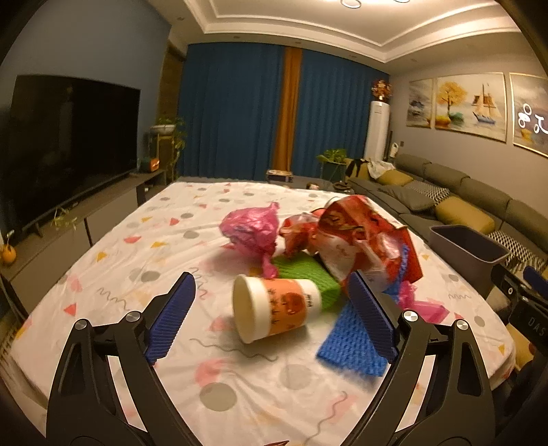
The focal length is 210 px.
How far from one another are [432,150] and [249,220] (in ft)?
9.719

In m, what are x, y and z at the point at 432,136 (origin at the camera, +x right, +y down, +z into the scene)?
(2.180, -1.117, 2.032)

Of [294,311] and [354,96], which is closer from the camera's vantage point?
[294,311]

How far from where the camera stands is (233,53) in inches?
101.89

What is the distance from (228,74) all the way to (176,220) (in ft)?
10.881

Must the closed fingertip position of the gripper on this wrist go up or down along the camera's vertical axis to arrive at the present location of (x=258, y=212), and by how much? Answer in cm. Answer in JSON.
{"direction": "up", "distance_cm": 4.4}

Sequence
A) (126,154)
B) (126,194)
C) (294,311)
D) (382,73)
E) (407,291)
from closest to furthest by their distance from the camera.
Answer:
(294,311) < (407,291) < (126,194) < (126,154) < (382,73)

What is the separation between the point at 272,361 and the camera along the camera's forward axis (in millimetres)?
175

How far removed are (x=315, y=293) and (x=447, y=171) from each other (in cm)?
253.7

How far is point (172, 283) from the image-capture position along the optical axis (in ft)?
0.854

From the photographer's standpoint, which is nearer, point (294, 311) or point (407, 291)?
point (294, 311)

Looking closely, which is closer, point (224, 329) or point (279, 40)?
point (224, 329)

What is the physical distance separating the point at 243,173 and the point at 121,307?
3.323m

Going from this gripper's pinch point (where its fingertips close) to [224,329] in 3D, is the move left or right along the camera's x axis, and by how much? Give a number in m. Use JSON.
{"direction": "left", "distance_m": 0.052}

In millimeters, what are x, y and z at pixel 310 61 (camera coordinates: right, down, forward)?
(659, -2628, 2710)

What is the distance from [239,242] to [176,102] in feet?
11.353

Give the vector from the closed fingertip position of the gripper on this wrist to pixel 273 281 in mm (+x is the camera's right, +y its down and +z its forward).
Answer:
(2, 28, 76)

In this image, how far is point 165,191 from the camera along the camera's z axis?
62.6 cm

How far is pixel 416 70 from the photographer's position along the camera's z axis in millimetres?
2024

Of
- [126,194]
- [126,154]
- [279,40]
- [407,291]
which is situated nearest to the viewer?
[407,291]

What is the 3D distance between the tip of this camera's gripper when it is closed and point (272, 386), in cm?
12.2

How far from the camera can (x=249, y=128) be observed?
3.122 meters

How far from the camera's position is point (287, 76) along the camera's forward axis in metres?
2.814

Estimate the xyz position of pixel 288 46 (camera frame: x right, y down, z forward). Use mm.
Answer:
(286, -2857, 2589)

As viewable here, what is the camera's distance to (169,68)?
220.1cm

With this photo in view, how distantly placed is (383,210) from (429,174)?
2058 mm

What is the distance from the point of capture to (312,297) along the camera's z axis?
0.679 feet
